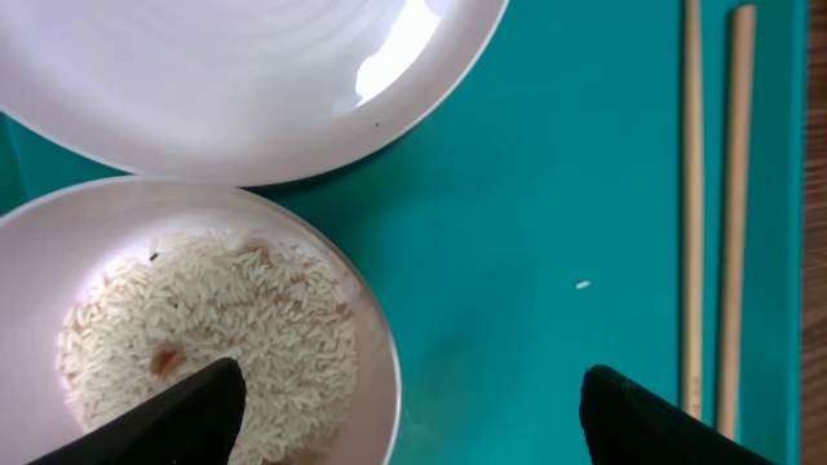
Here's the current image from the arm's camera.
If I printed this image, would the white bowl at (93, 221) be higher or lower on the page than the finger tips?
higher
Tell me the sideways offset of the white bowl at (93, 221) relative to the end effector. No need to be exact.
9 cm left
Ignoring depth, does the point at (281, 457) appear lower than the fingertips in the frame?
yes
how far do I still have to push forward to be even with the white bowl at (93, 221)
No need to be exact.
4 cm
